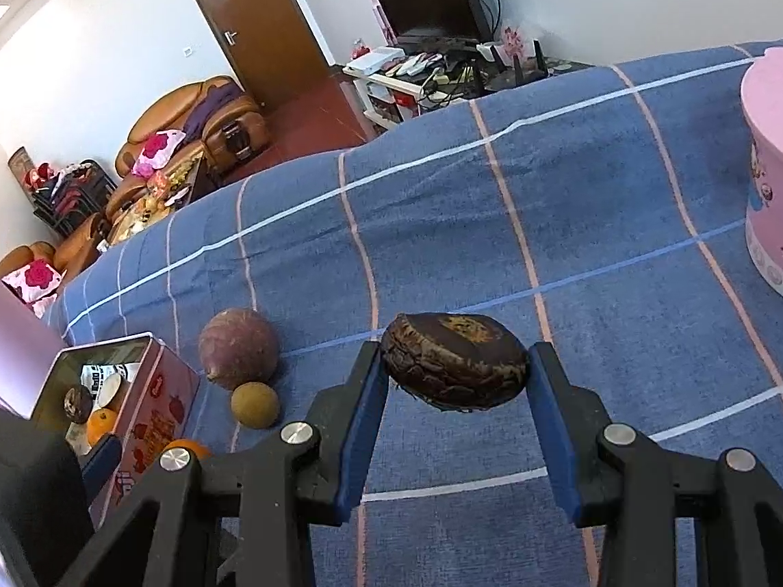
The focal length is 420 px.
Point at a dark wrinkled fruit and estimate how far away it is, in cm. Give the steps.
Pixel: (456, 365)
Edge pixels: (383, 362), (528, 362)
Size in the image = 528 - 383 = 145 px
True size ≈ 3.8 cm
Depth = focal length * true size / size in the image = 420 * 3.8 / 145 = 11.0 cm
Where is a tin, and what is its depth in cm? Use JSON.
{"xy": [155, 389], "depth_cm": 20.5}
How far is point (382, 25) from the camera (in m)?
2.066
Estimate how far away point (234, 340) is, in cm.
19.7
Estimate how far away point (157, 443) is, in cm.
19.0
